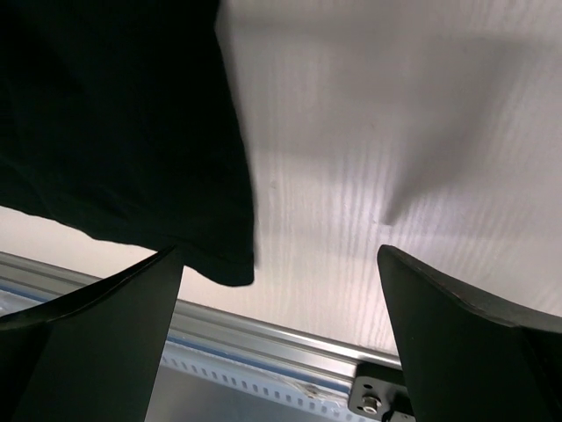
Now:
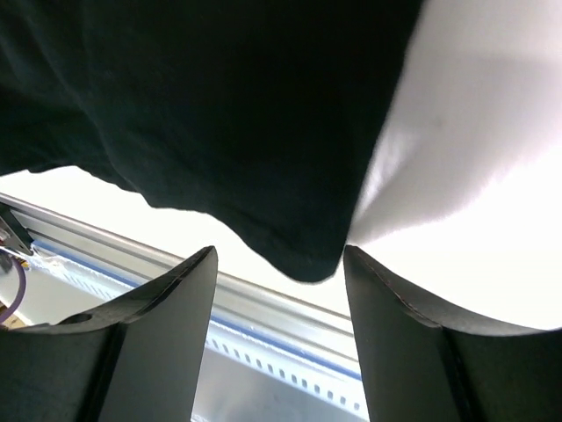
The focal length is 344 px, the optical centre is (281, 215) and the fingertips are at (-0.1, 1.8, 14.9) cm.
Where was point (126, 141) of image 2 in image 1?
[59, 200]
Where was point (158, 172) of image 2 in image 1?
[92, 217]
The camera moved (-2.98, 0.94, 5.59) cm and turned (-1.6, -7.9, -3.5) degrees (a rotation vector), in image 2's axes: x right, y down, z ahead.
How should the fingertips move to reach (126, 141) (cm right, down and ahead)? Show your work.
Same point in image 1: (59, 200)
Lens distortion: small
Without the rotation = (59, 200) rotated by (1.6, 7.9, 3.5) degrees = (122, 181)
Disparity in y = 181 − 141 = 40 px
Pixels from centre = 181 − 215 = -34 px
Depth = (focal length × move down − pixels from centre × move ahead) ÷ disparity = (344 × 0.94 − (-34) × 5.59) ÷ 40 = (323.36 − (-190.06)) ÷ 40 = 513.42 ÷ 40 = 12.8 cm
Right of the camera = (x − centre x) × depth ÷ focal length = (126 − 281) × 12.8 ÷ 344 = -5.8 cm
Down from the camera = (y − centre y) × depth ÷ focal length = (141 − 215) × 12.8 ÷ 344 = -2.8 cm
Offset = (right, down, depth) − fingertips = (-5.8, -2.8, 12.8) − (-0.1, 1.8, 14.9) = (-5.7, -4.6, -2.1) cm
Between the fingers? no
